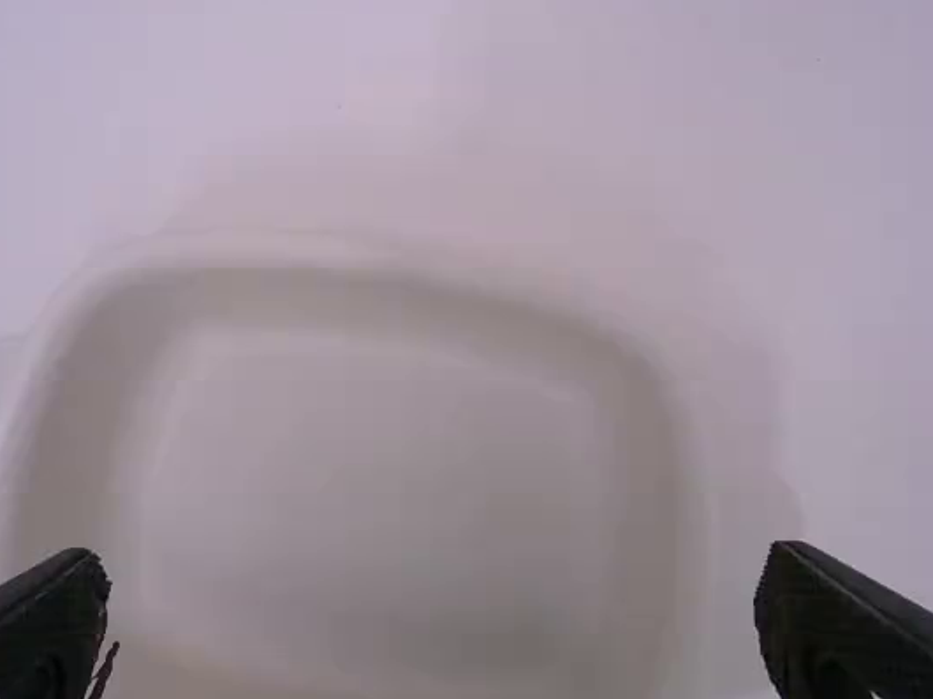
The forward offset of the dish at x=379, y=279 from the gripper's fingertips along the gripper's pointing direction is 4.6in.
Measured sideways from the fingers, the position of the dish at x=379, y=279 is 0.6in left.
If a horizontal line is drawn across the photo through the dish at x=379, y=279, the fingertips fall below it.
